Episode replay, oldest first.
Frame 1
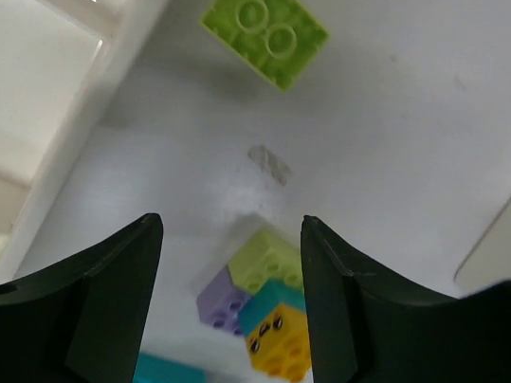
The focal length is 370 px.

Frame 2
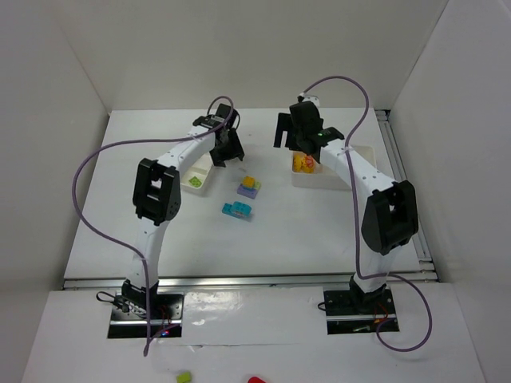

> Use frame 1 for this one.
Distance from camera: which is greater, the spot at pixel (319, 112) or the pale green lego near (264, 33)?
the spot at pixel (319, 112)
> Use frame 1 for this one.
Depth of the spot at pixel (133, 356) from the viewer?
114 mm
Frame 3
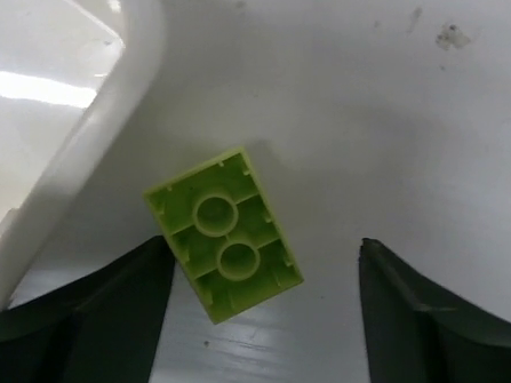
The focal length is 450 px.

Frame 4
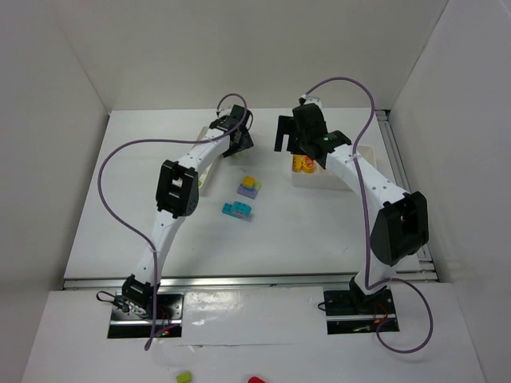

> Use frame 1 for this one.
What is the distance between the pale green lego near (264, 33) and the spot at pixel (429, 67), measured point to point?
102 mm
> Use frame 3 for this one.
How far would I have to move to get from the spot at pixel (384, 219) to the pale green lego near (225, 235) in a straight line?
64 mm
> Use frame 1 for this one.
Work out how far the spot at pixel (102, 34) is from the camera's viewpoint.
149 mm
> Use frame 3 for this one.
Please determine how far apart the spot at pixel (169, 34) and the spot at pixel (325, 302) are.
108 mm
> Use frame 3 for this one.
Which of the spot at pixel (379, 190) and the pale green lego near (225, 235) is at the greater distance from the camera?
the spot at pixel (379, 190)
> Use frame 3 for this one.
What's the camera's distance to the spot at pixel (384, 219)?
164 mm
